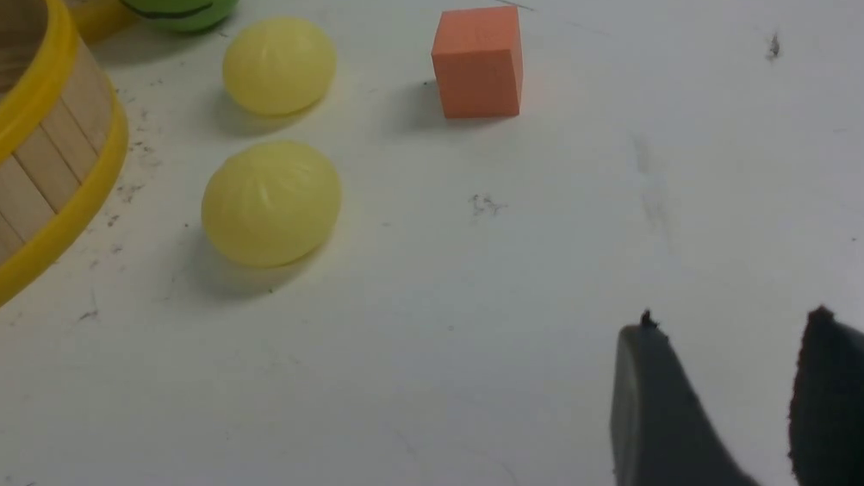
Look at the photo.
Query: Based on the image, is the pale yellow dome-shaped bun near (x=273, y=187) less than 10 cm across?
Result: Yes.
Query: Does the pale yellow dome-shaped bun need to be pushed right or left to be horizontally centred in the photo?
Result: Right.
